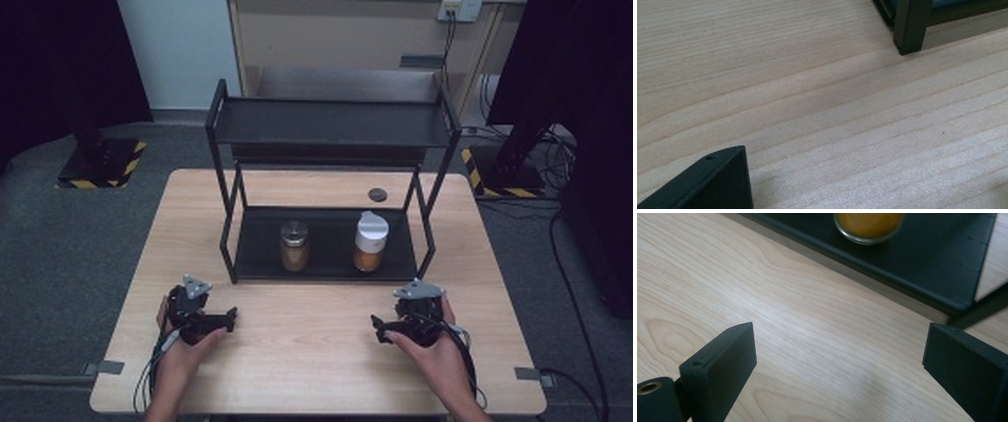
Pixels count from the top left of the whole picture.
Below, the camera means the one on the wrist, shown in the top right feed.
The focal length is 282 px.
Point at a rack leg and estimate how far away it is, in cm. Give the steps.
Location: (914, 18)
Endpoints: (896, 15), (928, 20)
Size in pixels = √((928 - 896)² + (20 - 15)²) = 32 px
Physical size ≈ 1.1 cm
Distance from the camera = focal length × physical size / size in pixels = 282 × 1.1 / 32 = 9.7 cm
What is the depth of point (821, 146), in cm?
9.0
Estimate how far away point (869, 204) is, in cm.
8.2
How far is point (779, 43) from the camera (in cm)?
10.8
